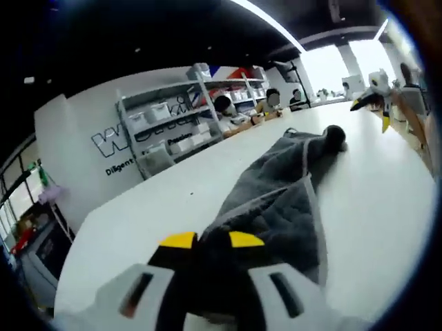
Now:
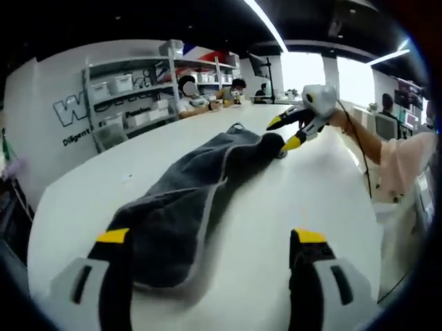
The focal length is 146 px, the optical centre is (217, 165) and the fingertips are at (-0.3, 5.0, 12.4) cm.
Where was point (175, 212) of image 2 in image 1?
[278, 214]
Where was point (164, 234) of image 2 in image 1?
[276, 240]
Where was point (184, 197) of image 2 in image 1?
[280, 198]
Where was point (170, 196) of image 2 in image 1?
[268, 200]
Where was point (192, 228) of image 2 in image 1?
[304, 225]
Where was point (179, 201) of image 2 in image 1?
[276, 203]
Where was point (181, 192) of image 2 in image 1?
[276, 193]
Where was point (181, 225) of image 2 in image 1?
[290, 226]
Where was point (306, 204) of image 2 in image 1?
[385, 186]
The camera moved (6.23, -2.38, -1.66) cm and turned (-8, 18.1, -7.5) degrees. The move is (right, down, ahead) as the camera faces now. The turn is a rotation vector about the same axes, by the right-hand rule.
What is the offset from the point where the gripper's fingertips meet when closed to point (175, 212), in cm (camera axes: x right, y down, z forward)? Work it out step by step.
In image 1: (278, 214)
Lens distortion: too large to triangulate
Depth by eye ≈ 16.5 cm
Right of the camera ≈ -5.0 cm
Down from the camera ≈ 5.6 cm
Offset = (right, down, depth) − fingertips = (-5.0, 5.6, 16.5) − (-0.3, 5.0, 12.4) = (-4.7, 0.6, 4.1) cm
Between the fingers? no
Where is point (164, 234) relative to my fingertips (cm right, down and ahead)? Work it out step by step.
In image 1: (276, 240)
Lens distortion: too large to triangulate
Depth by eye ≈ 14.3 cm
Right of the camera ≈ -6.0 cm
Down from the camera ≈ 7.8 cm
Offset = (right, down, depth) − fingertips = (-6.0, 7.8, 14.3) − (-0.3, 5.0, 12.4) = (-5.7, 2.8, 1.9) cm
Between the fingers? no
